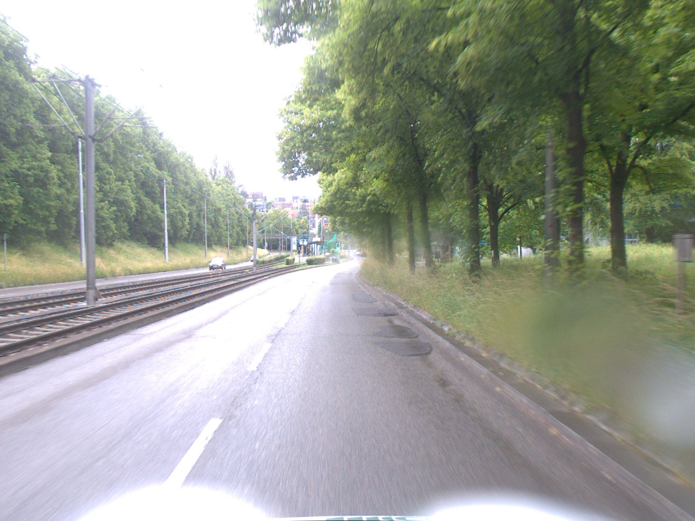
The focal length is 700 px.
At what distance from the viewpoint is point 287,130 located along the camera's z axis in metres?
24.4

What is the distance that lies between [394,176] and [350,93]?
8862 millimetres

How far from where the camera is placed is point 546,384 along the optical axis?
7.86 m

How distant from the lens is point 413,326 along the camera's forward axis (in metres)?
16.0

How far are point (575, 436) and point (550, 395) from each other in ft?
4.54

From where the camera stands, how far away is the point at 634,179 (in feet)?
90.4

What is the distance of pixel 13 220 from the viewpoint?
45.8 metres

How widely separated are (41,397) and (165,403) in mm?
1551

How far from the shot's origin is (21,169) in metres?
49.2

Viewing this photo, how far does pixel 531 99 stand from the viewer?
10193 millimetres

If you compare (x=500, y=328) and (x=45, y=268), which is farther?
(x=45, y=268)

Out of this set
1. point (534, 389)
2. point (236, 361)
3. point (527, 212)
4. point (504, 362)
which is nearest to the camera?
point (534, 389)

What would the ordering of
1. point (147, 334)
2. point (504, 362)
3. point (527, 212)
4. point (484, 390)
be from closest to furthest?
point (484, 390)
point (504, 362)
point (147, 334)
point (527, 212)

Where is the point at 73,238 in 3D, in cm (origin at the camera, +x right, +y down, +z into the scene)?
(-2525, -196, 6461)

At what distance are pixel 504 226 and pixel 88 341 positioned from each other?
42.7 metres

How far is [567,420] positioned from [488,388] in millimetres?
2018

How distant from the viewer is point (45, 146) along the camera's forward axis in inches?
2048

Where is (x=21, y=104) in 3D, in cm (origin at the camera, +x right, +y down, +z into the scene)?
(-2382, -1084, 5112)

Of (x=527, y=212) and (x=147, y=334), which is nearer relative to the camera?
(x=147, y=334)

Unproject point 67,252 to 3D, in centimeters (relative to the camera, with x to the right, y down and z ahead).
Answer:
(-2327, -68, 5811)

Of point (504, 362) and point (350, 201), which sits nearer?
point (504, 362)

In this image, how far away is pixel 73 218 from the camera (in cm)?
5905

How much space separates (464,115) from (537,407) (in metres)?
11.1
